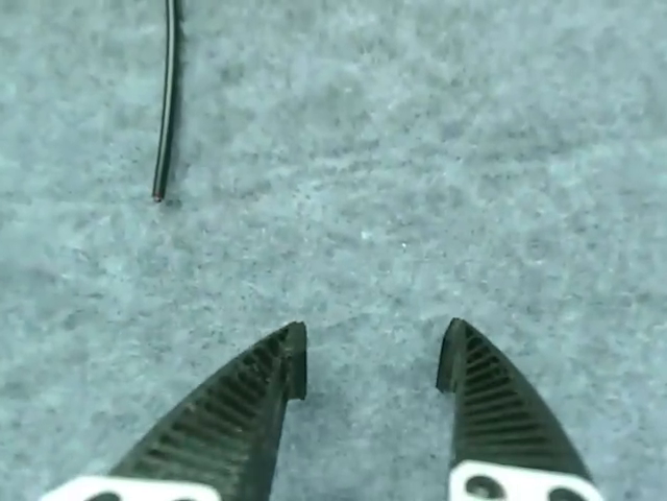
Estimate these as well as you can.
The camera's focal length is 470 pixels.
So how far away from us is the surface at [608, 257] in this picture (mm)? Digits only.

127

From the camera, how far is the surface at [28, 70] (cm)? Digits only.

13.8

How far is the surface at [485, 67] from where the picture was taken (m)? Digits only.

0.132

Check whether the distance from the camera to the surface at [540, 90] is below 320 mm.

Yep.

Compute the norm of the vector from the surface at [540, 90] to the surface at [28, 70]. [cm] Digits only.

14.8

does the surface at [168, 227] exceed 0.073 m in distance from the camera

Yep.

